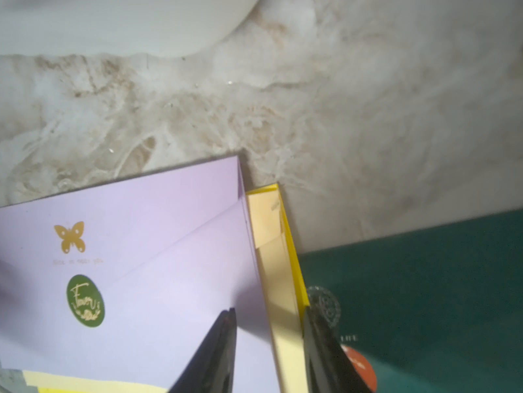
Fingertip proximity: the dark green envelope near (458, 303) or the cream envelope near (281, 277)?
cream envelope
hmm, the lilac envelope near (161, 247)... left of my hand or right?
left
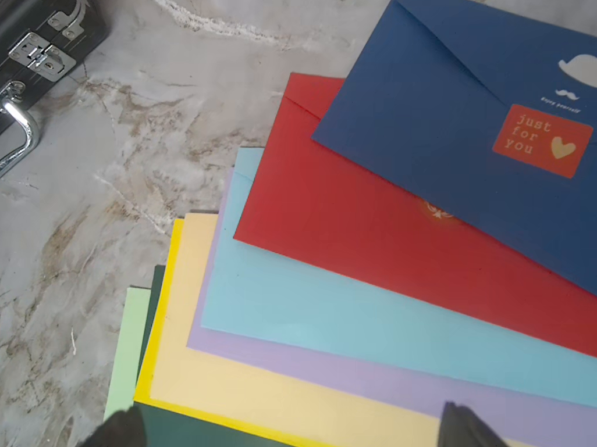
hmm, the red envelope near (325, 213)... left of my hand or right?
right
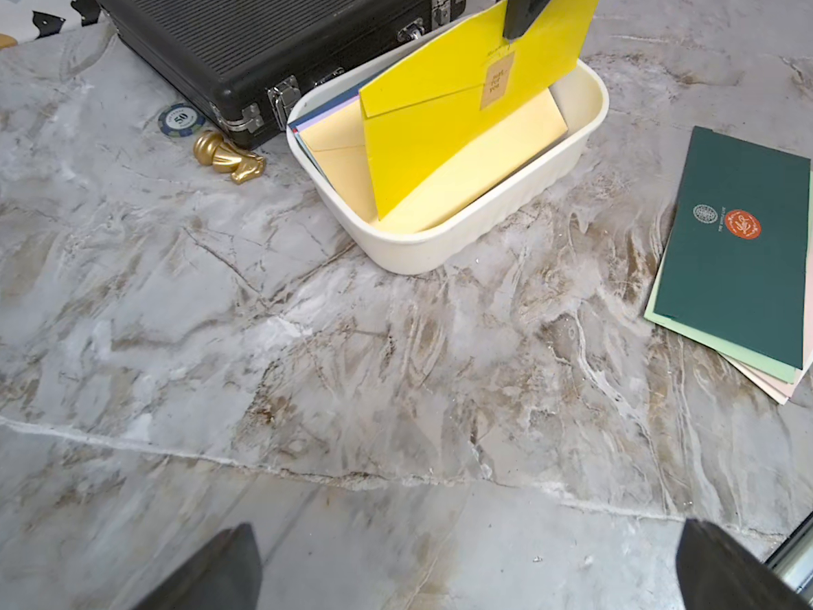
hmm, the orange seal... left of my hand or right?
right
